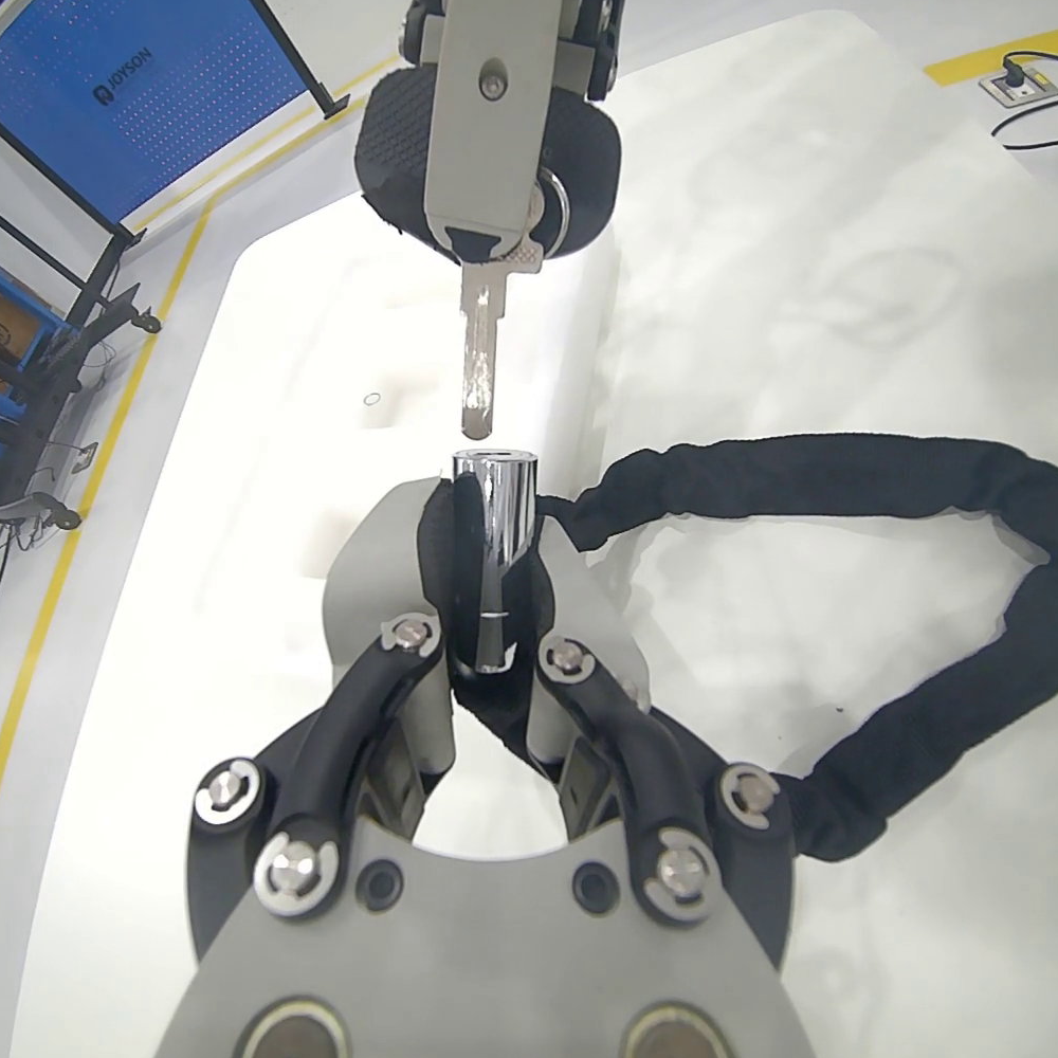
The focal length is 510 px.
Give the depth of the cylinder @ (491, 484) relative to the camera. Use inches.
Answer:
It's roughly 4.4 in from the lens.
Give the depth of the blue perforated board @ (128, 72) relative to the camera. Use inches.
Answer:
It's roughly 88.5 in from the lens.
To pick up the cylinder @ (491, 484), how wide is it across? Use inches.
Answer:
Looks like 0.6 in.
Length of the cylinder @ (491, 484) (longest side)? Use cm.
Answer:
around 4.8 cm
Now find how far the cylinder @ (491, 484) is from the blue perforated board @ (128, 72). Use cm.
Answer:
Roughly 356.1 cm.
